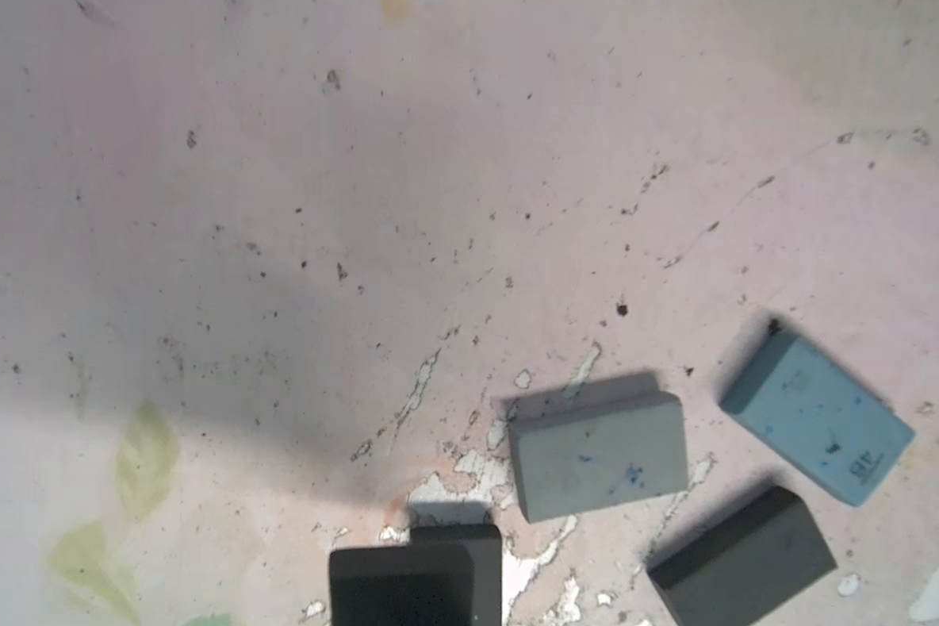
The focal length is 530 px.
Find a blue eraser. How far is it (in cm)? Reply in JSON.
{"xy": [791, 399], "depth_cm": 13.9}
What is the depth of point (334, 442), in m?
0.141
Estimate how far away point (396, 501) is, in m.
0.145
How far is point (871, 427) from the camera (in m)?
0.140
